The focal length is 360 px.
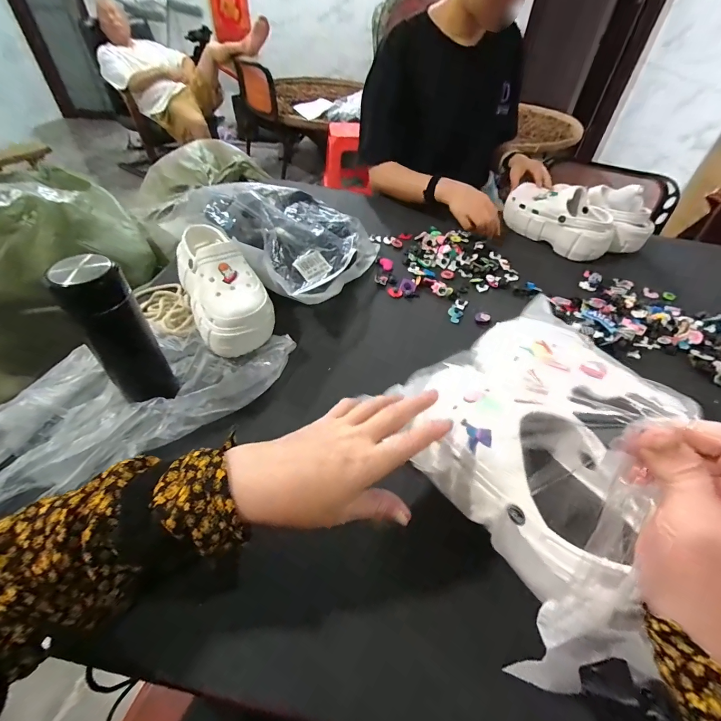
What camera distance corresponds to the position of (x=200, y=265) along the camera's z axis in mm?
535

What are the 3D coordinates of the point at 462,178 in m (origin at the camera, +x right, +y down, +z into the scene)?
(0.288, -0.514, 1.011)

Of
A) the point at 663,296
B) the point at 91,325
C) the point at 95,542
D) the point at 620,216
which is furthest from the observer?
the point at 620,216

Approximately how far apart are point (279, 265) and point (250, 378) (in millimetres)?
176

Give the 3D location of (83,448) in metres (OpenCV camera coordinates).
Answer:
(-0.303, 0.096, 0.391)

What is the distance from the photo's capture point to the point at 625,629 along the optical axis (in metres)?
0.239

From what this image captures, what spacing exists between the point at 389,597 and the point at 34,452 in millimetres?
403

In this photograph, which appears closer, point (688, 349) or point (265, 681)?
point (265, 681)

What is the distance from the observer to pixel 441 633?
1.120ft

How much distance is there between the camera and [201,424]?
1.481ft

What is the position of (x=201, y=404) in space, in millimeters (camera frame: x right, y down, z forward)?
(-202, 56, 457)

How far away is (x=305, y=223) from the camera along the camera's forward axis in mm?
616

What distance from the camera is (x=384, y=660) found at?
33.3 centimetres

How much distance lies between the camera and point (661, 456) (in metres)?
0.200

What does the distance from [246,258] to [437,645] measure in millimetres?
549

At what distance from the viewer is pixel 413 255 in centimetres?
74.2

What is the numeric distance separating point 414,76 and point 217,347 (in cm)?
85.9

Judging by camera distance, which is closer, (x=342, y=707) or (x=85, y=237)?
(x=342, y=707)

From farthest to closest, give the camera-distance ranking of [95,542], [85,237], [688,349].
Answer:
[85,237] → [688,349] → [95,542]

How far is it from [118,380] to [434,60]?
0.979 m

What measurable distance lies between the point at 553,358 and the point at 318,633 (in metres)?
0.348

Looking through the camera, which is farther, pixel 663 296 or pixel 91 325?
pixel 663 296

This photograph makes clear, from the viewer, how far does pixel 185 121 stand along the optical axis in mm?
2252
